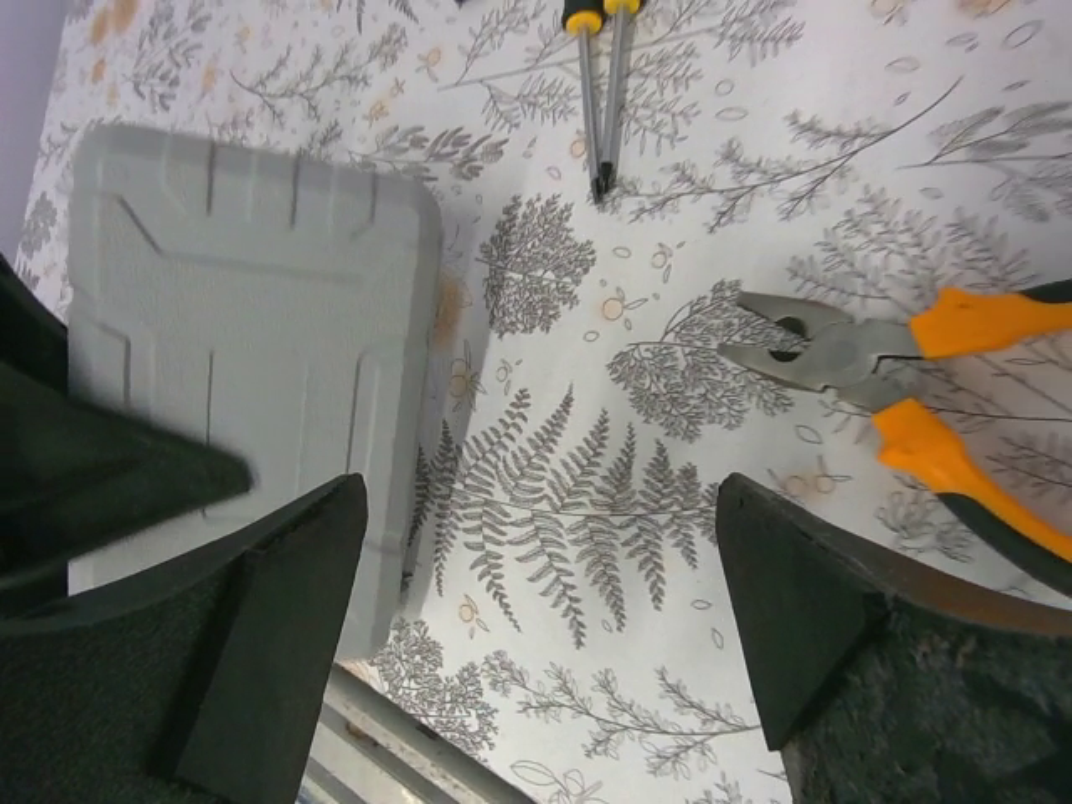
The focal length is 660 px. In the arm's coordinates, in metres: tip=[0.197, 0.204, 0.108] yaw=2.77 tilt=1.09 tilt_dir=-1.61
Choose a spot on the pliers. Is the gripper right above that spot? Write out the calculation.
Pliers: pixel (965, 322)
Where the gripper would land: (695, 490)
Gap right in the image ≈ 0.085 m
Gap up in the image ≈ 0.045 m
Image right, in the arm's axes = (cos(yaw), sin(yaw)) = (cos(2.77), sin(2.77)) = (-0.932, 0.363)
Image up, in the arm's axes = (-sin(yaw), cos(yaw)) = (-0.363, -0.932)
Move = gap right × image right + gap up × image up = 0.085 × (-0.932, 0.363) + 0.045 × (-0.363, -0.932) = (-0.096, -0.011) m
Goal = tip + move = (0.197, 0.204) + (-0.096, -0.011) = (0.101, 0.193) m
Distance to move = √((-0.096)² + (-0.011)²) = 0.097 m
Lined up (within 0.02 m)? 0.097 ≥ 0.02, so no
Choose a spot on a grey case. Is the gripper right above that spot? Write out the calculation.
Grey case: pixel (255, 297)
Where the gripper would land: (695, 490)
Gap right in the image ≈ -0.118 m
Gap up in the image ≈ 0.066 m
Image right, in the arm's axes = (cos(yaw), sin(yaw)) = (cos(2.77), sin(2.77)) = (-0.932, 0.363)
Image up, in the arm's axes = (-sin(yaw), cos(yaw)) = (-0.363, -0.932)
Move = gap right × image right + gap up × image up = -0.118 × (-0.932, 0.363) + 0.066 × (-0.363, -0.932) = (0.086, -0.104) m
Goal = tip + move = (0.197, 0.204) + (0.086, -0.104) = (0.283, 0.100) m
Distance to move = √(0.086² + (-0.104)²) = 0.135 m
Lined up (within 0.02 m)? 0.135 ≥ 0.02, so no
